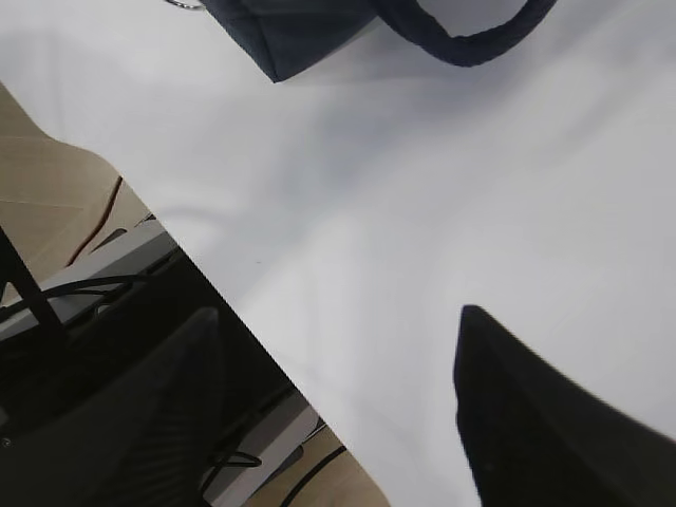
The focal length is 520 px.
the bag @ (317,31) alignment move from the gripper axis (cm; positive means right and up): [-0.5, 5.7]
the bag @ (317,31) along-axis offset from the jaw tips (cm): 19.4
